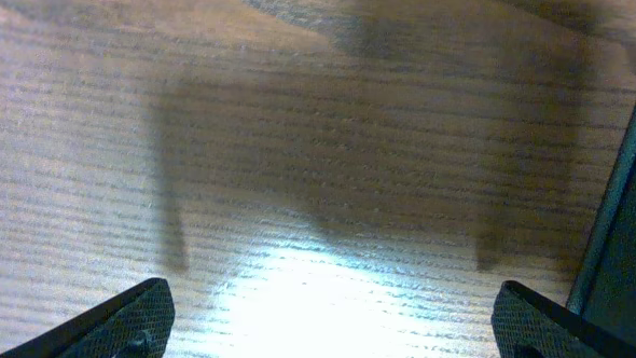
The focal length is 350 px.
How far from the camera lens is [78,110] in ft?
0.321

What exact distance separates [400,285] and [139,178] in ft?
0.272

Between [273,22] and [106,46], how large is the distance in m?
0.045

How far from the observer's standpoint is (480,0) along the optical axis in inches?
3.51

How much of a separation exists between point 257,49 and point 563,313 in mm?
95

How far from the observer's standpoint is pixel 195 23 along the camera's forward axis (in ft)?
0.303

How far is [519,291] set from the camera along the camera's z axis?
0.272 ft

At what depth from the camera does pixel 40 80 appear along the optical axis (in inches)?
3.80

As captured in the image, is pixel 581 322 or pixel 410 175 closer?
pixel 581 322

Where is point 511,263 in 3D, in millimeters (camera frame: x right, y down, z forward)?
(59, 26, 104)

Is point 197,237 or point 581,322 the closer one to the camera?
point 581,322

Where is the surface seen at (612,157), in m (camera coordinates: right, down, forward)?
(0.085, -0.006, 0.096)

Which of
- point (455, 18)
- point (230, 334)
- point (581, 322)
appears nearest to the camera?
point (581, 322)

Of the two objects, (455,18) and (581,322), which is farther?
(455,18)

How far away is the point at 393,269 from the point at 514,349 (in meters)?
0.036

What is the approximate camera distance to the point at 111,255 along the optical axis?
0.349ft

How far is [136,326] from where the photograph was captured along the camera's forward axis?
0.277 ft

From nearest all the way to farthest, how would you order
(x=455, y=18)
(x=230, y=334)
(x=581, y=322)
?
(x=581, y=322) → (x=455, y=18) → (x=230, y=334)

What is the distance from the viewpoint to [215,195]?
0.102 meters

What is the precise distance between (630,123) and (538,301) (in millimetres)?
60

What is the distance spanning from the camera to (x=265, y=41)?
93 mm

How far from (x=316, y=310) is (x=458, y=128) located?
6.9 cm

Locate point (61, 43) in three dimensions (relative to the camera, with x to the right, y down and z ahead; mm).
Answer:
(-68, -36, 94)
